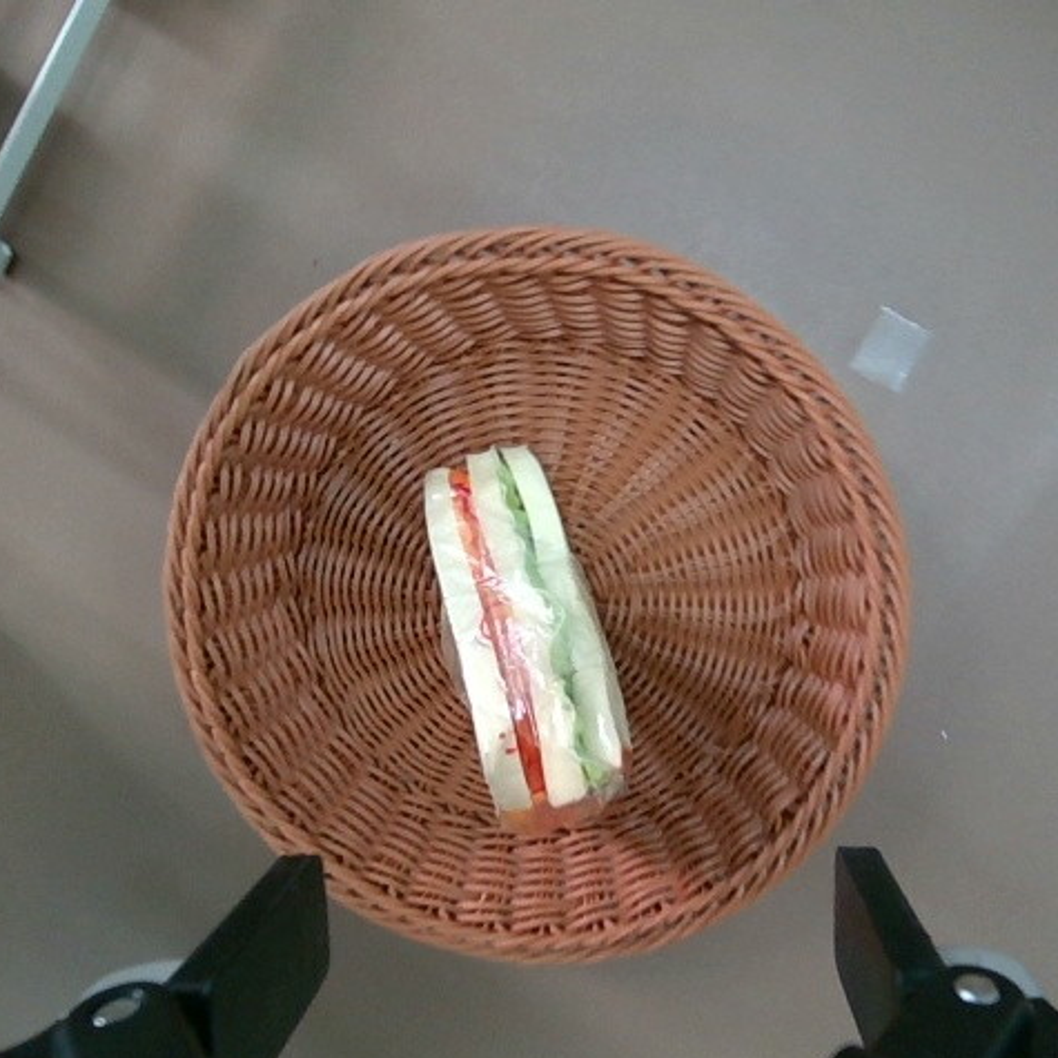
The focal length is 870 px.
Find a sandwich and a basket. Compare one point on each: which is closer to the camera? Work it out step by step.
Sandwich: at (522, 647), depth ≈ 29.9 cm
Basket: at (811, 446), depth ≈ 33.6 cm
Comparison: 29.9 < 33.6
Closer: sandwich
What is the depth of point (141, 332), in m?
0.382
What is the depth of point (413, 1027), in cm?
42.4
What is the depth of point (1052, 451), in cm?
38.0
